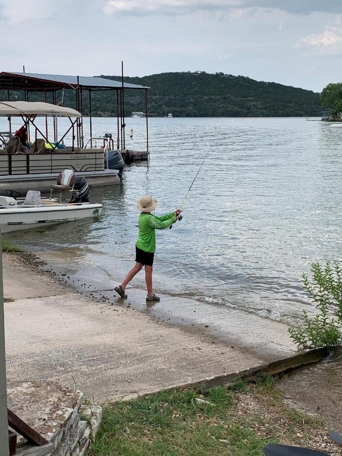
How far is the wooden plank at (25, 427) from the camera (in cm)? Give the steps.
Opposite edges: (7, 409), (48, 443)
Real size: about 28.6 cm
Size in the image = sqrt((48 - 7)^2 + (443 - 409)^2) = 53 px
Focal length: about 560 px
Depth = focal length * real size / size in the image = 560 * 28.6 / 53 = 302.2 cm
